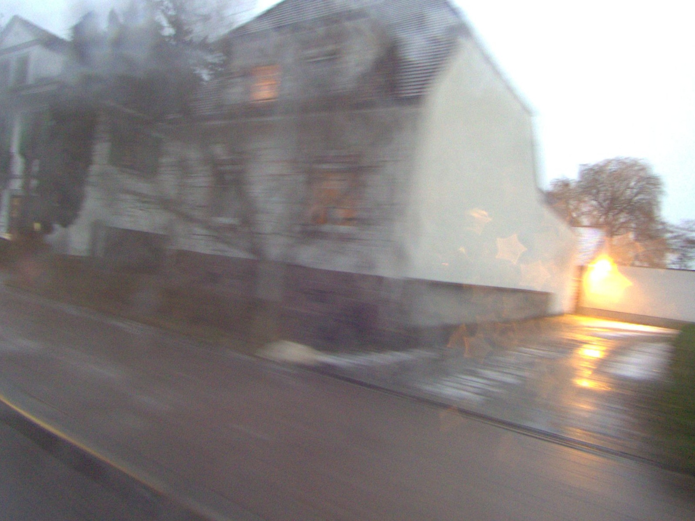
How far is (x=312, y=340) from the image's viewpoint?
6765 mm

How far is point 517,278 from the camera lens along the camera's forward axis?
14672mm

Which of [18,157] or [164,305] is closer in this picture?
[164,305]

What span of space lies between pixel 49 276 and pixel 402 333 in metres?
7.36

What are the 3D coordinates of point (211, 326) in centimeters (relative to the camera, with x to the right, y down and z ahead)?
(-198, 93, 622)

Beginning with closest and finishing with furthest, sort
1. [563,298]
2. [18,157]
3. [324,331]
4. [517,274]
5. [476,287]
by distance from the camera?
1. [324,331]
2. [476,287]
3. [517,274]
4. [18,157]
5. [563,298]

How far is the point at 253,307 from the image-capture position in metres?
5.85

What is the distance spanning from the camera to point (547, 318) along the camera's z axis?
60.8 ft

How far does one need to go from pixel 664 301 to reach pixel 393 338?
73.3ft

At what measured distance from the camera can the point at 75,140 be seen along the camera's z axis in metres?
13.5

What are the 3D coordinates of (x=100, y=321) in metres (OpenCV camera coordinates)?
(-4.11, 0.99, 7.07)

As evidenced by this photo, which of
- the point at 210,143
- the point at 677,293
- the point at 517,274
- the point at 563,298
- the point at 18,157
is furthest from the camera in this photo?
the point at 677,293

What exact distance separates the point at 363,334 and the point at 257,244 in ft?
8.12

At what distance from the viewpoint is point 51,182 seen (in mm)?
13252

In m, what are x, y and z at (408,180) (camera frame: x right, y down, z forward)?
(1.25, -1.57, 8.89)

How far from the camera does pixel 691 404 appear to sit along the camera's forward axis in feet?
11.8

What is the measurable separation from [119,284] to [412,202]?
226 inches

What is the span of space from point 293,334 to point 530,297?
12.0m

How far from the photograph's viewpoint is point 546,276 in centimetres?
1802

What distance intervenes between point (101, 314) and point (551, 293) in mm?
17325

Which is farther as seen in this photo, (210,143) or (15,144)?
(15,144)

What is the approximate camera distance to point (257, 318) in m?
5.82

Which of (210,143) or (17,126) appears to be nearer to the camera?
(210,143)
